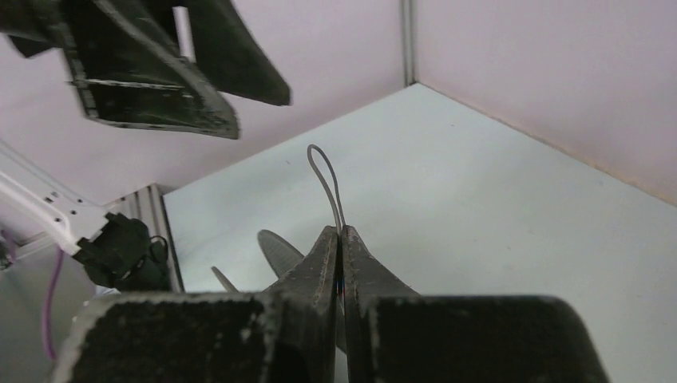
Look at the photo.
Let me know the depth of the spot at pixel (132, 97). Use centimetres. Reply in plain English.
The depth is 19 cm.
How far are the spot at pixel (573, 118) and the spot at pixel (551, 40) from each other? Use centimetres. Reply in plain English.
Straight line: 15 cm.
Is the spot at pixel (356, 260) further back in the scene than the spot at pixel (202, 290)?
no
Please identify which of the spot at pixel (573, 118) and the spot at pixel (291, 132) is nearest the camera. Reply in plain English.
That's the spot at pixel (573, 118).
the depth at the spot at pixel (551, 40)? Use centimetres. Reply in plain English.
It's 60 cm away.
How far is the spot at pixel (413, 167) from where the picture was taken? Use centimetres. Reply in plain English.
68 cm or so.
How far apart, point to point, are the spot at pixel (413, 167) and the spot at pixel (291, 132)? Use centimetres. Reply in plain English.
Estimated: 37 cm.
